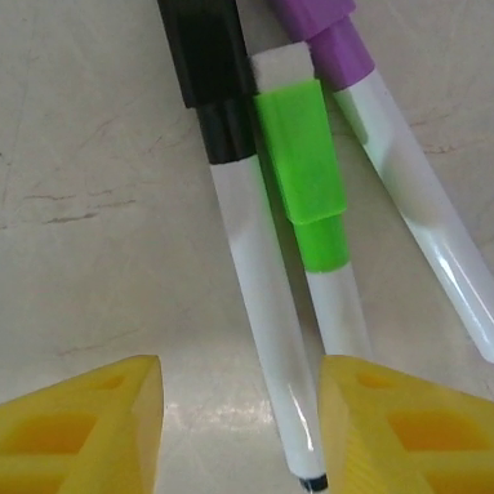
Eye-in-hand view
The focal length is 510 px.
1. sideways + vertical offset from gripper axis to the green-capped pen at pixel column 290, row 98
0.3 in right and 1.9 in up
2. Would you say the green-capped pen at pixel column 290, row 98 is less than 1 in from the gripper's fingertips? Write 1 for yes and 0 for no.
0
